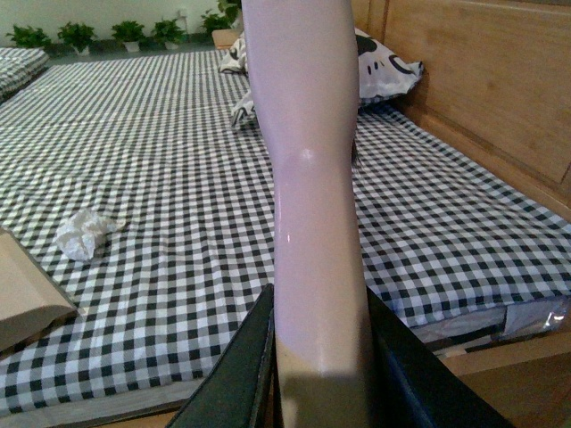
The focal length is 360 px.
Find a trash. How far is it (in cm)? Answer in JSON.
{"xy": [83, 234], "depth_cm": 45.5}
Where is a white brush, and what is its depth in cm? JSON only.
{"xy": [309, 160], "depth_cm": 9.7}
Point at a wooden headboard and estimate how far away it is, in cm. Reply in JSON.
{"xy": [482, 81], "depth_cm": 62.1}
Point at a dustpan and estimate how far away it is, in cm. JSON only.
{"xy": [22, 300], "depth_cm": 35.0}
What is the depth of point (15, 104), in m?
0.997
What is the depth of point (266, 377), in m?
0.074
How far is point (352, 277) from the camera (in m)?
0.084
